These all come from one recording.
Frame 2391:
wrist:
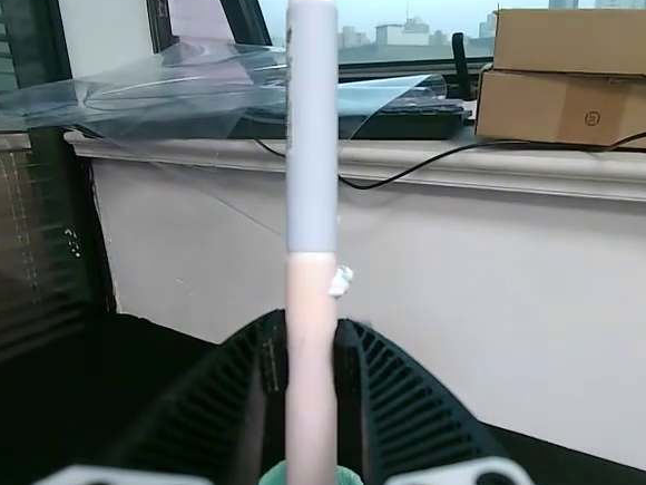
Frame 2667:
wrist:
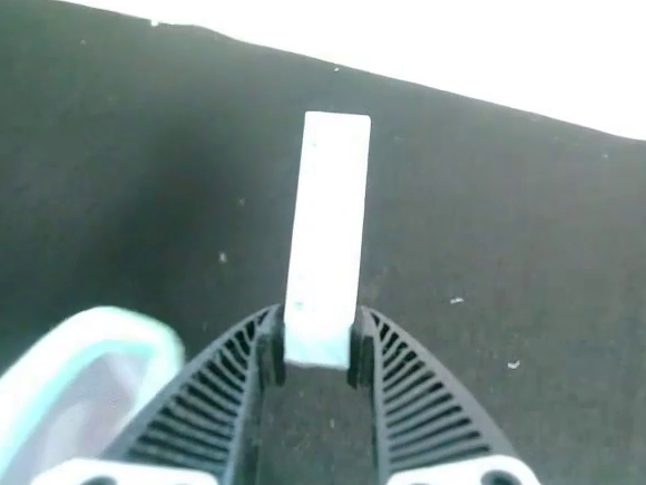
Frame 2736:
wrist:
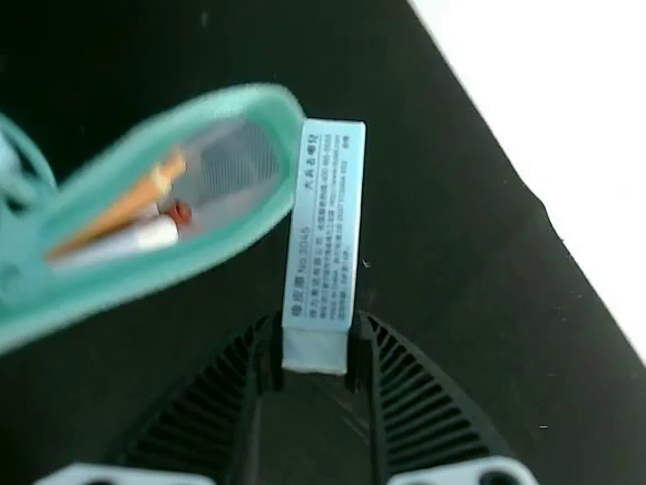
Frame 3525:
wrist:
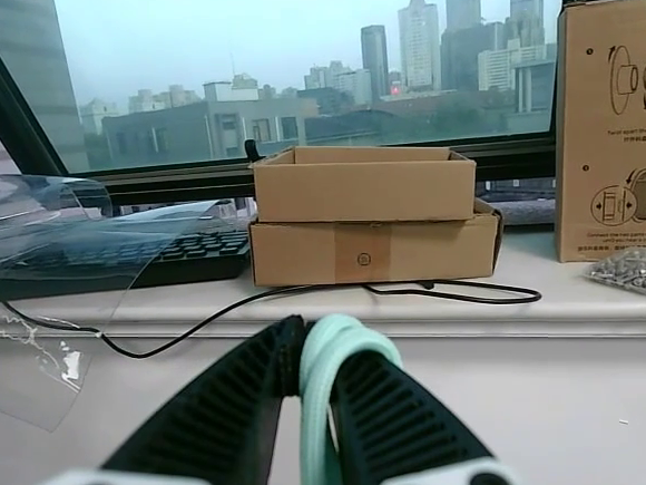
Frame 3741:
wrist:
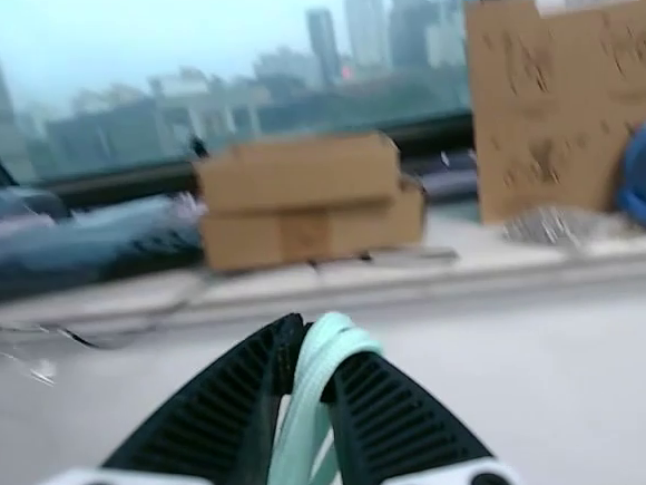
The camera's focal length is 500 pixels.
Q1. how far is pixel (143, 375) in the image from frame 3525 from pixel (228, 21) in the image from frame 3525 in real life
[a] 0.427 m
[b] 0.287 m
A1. [a]

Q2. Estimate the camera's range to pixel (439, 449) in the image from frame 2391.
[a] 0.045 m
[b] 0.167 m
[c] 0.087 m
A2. [c]

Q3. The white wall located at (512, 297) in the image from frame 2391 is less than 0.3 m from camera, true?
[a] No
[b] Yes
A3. [a]

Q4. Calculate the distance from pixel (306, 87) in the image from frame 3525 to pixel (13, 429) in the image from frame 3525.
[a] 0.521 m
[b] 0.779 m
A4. [a]

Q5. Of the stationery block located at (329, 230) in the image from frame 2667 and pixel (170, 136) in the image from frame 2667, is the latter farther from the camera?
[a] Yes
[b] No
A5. [a]

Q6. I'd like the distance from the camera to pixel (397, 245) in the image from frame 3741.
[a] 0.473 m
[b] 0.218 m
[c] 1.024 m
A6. [a]

